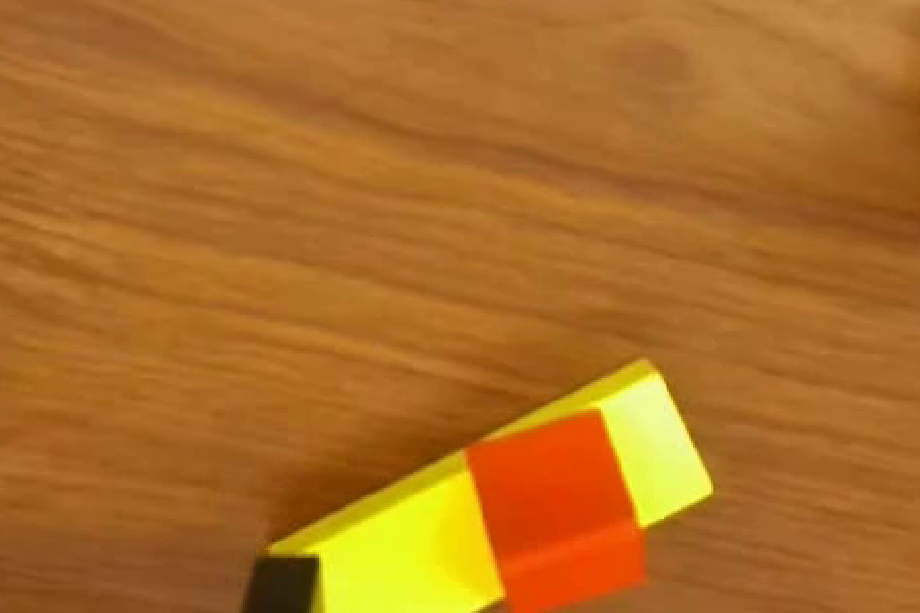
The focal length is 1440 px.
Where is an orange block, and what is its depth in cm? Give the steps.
Pixel: (549, 472)
Opposite edges: (533, 430), (583, 599)
Apparent span = √((583 − 533)² + (599 − 430)²) = 176 px
Actual span ≈ 3.5 cm
Distance = focal length × actual span ÷ apparent span = 1440 × 3.5 ÷ 176 = 28.6 cm
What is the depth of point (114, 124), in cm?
28.4
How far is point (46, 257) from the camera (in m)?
0.291
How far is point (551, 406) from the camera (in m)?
0.303
